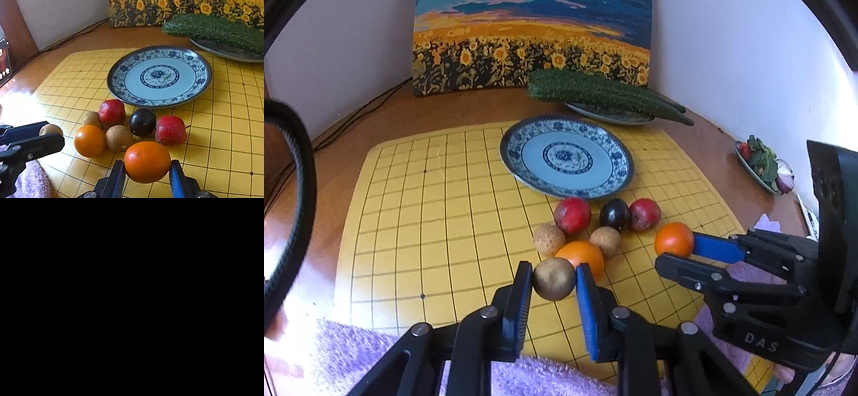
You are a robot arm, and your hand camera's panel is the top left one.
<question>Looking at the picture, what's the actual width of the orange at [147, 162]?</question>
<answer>33 millimeters</answer>
